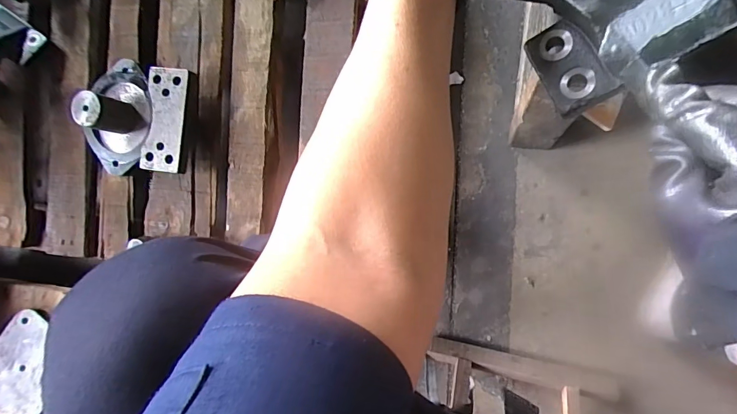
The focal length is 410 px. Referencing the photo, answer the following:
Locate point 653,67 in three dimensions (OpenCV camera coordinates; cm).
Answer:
(17.4, -8.5, 25.0)

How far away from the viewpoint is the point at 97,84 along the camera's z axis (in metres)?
0.557

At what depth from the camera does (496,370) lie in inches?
24.11

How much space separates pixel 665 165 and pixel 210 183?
52.8cm

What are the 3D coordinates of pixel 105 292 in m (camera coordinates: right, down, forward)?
(-0.102, 0.033, 0.160)

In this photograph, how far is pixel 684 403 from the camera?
55.9 cm

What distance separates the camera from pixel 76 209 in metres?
0.575

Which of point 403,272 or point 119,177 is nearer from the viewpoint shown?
point 403,272

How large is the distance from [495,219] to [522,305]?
13.9cm

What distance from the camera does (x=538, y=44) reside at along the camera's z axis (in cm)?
28.7

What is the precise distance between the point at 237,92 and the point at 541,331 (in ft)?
1.879

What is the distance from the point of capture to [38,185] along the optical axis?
23.73 inches

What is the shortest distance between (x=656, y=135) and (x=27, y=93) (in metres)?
0.747

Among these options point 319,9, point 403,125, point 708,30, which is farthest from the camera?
point 319,9

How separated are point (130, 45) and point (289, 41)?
0.225 m

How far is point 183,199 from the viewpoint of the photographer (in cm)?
58.1

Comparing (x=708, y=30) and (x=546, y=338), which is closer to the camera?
(x=708, y=30)

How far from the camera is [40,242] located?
58.3cm

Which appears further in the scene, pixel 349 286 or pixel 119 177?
pixel 119 177

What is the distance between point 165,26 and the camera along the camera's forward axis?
0.576 metres

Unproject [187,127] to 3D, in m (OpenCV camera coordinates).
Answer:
(-0.243, -0.107, 0.549)

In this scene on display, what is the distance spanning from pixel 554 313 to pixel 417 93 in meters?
0.542

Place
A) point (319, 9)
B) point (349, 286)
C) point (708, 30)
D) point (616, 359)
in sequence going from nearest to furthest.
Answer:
point (349, 286)
point (708, 30)
point (319, 9)
point (616, 359)
